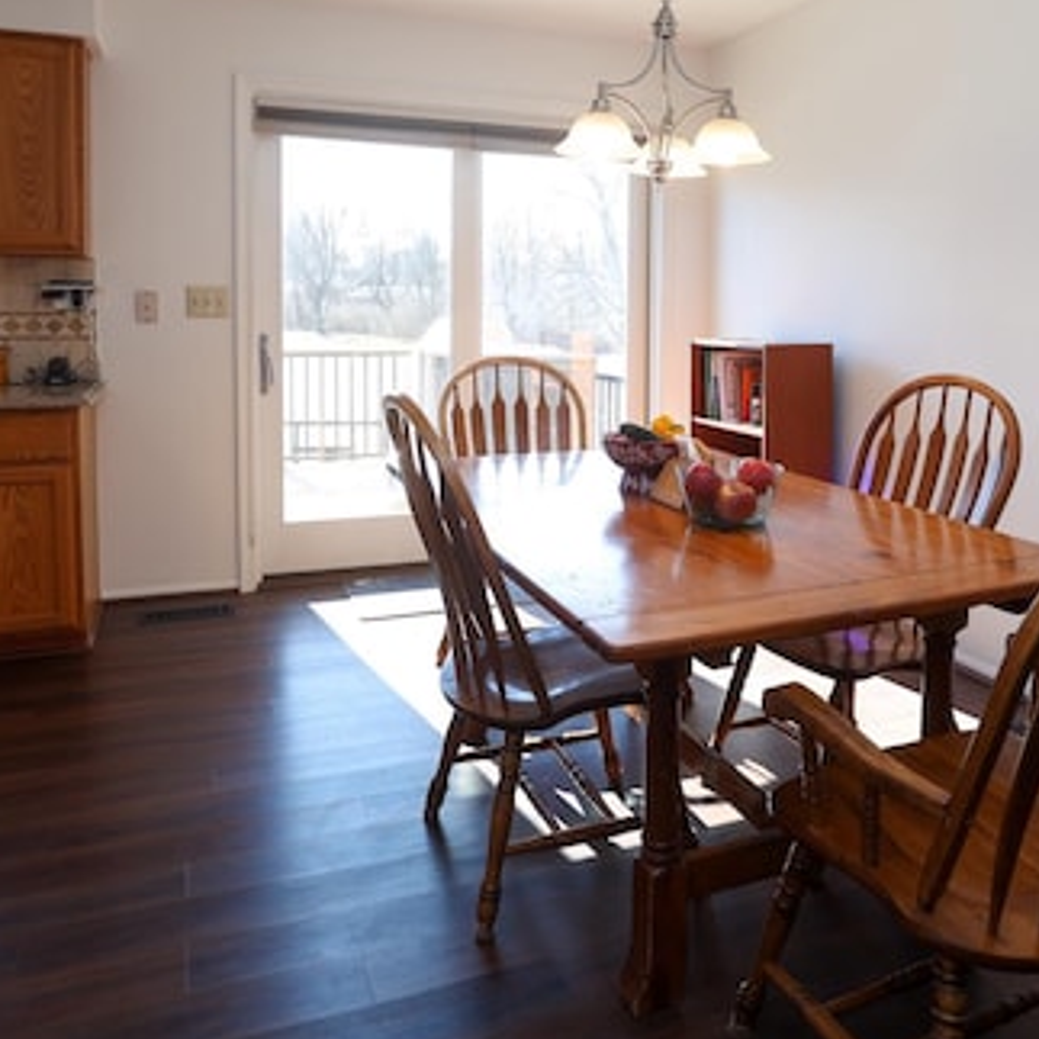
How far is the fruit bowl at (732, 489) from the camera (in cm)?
194.8
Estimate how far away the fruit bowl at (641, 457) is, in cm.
231.6
